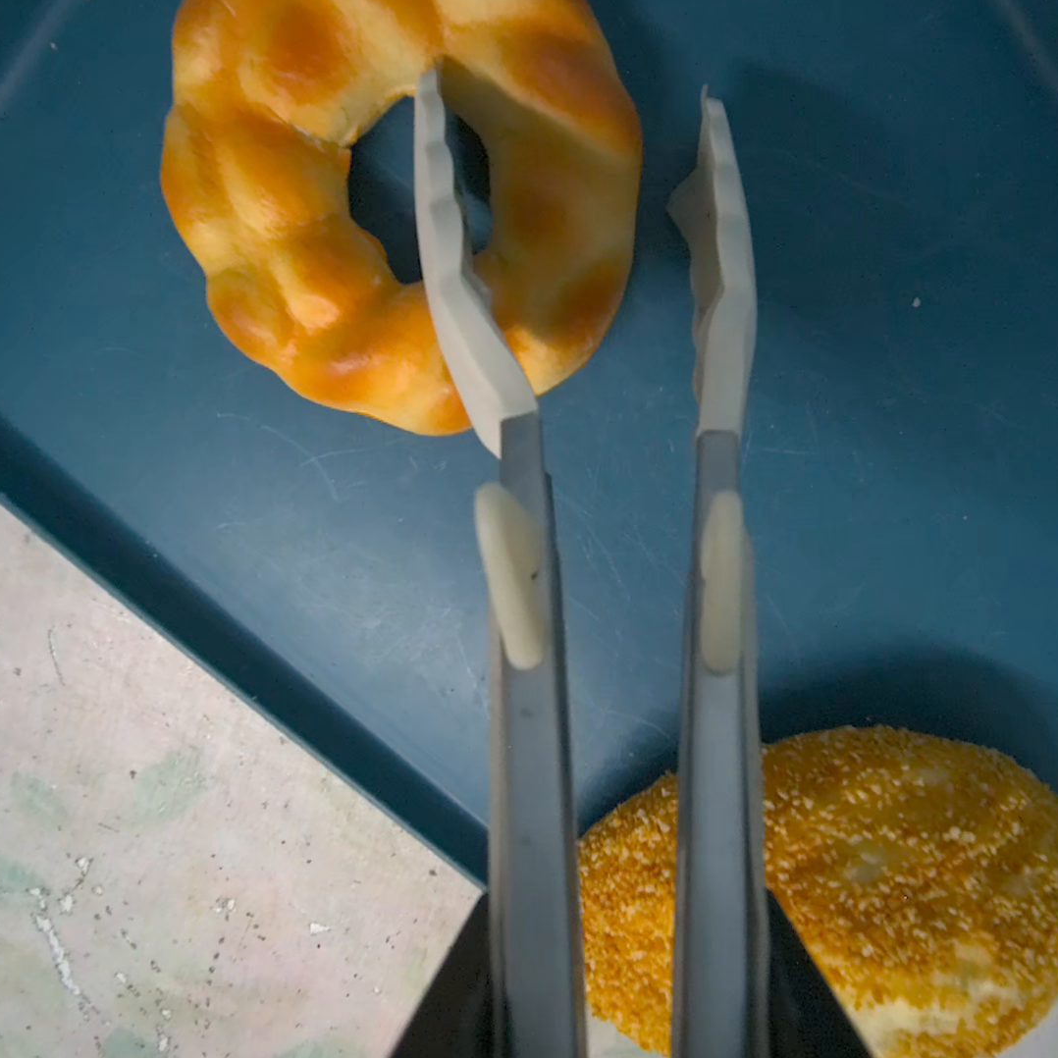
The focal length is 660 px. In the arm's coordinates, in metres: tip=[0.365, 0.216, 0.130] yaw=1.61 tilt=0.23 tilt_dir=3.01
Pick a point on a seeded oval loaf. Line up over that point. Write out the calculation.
Seeded oval loaf: at (932, 886)
Going straight down, the gripper lands at: (594, 634)
Gap right in the image ≈ 0.081 m
Gap up in the image ≈ -0.043 m
Image right, in the arm's axes = (cos(yaw), sin(yaw)) = (cos(1.61), sin(1.61)) = (-0.039, 0.999)
Image up, in the arm's axes = (-sin(yaw), cos(yaw)) = (-0.999, -0.039)
Move = gap right × image right + gap up × image up = 0.081 × (-0.039, 0.999) + (-0.043) × (-0.999, -0.039) = (0.040, 0.083) m
Goal = tip + move = (0.365, 0.216) + (0.040, 0.083) = (0.405, 0.299) m
Length of the move = √(0.040² + 0.083²) = 0.092 m
Lined up to begin with (within 0.02 m)? 0.092 ≥ 0.02, so no
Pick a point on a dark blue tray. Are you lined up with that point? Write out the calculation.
Dark blue tray: at (984, 388)
Going straight down, the gripper lands at: (594, 634)
Gap right in the image ≈ 0.110 m
Gap up in the image ≈ 0.068 m
Image right, in the arm's axes = (cos(yaw), sin(yaw)) = (cos(1.61), sin(1.61)) = (-0.039, 0.999)
Image up, in the arm's axes = (-sin(yaw), cos(yaw)) = (-0.999, -0.039)
Move = gap right × image right + gap up × image up = 0.110 × (-0.039, 0.999) + 0.068 × (-0.999, -0.039) = (-0.072, 0.107) m
Goal = tip + move = (0.365, 0.216) + (-0.072, 0.107) = (0.293, 0.323) m
Length of the move = √((-0.072)² + 0.107²) = 0.129 m
Lined up (within 0.02 m)? 0.129 ≥ 0.02, so no
